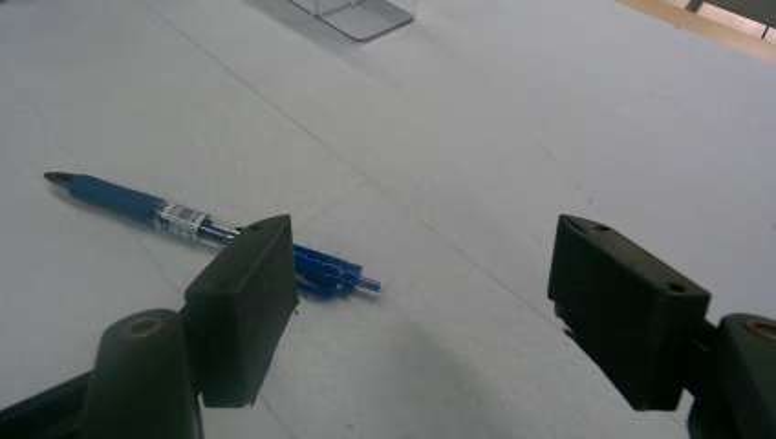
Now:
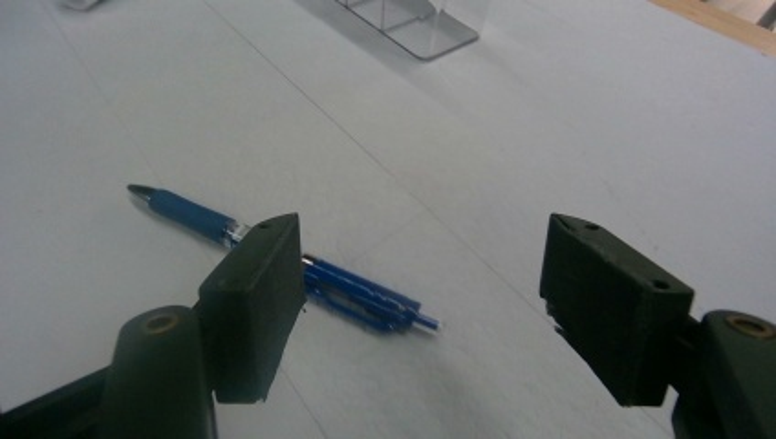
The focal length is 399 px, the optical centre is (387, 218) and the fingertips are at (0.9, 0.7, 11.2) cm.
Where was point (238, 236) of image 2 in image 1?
[170, 215]
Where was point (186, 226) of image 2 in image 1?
[111, 211]
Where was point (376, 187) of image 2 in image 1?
[315, 162]
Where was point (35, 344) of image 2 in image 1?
out of view
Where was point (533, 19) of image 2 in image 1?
[467, 1]
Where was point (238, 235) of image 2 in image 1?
[169, 214]
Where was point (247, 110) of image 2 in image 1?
[179, 95]
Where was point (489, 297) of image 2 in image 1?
[432, 257]
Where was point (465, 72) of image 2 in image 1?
[403, 51]
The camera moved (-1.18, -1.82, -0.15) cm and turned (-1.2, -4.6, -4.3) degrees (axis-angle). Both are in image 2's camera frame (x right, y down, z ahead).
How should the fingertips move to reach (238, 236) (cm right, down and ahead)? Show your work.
Same point in image 1: (170, 215)
Lens distortion: small
Corrected for the turn = (170, 215) rotated by (1.2, 4.6, 4.3) degrees = (211, 192)
Disparity in y = 192 - 236 = -44 px
Pixels from centre = 192 - 218 = -26 px
Depth = (focal length * move down - pixels from centre * move ahead) / disparity = (399 * (-1.82) - (-26) * (-0.15)) / (-44) = (-726.18 - 3.9) / (-44) = -730.08 / (-44) = 16.6 cm
Right of the camera = (x - centre x) * depth / focal length = (238 - 387) * 16.6 / 399 = -6.2 cm
Down from the camera = (y - centre y) * depth / focal length = (236 - 218) * 16.6 / 399 = 0.7 cm
From the fingertips = (right, down, depth) - fingertips = (-6.2, 0.7, 16.6) - (0.9, 0.7, 11.2) = (-7.1, 0.0, 5.4) cm
Between the fingers? no
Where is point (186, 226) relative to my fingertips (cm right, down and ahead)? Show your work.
Same point in image 1: (111, 211)
Lens distortion: small
Corrected for the turn = (111, 211) rotated by (1.2, 4.6, 4.3) degrees = (157, 185)
Disparity in y = 185 - 226 = -41 px
Pixels from centre = 185 - 218 = -33 px
Depth = (focal length * move down - pixels from centre * move ahead) / disparity = (399 * (-1.82) - (-33) * (-0.15)) / (-41) = (-726.18 - 4.95) / (-41) = -731.13 / (-41) = 17.8 cm
Right of the camera = (x - centre x) * depth / focal length = (186 - 387) * 17.8 / 399 = -9.0 cm
Down from the camera = (y - centre y) * depth / focal length = (226 - 218) * 17.8 / 399 = 0.4 cm
From the fingertips = (right, down, depth) - fingertips = (-9.0, 0.4, 17.8) - (0.9, 0.7, 11.2) = (-9.9, -0.3, 6.6) cm
Between the fingers? no
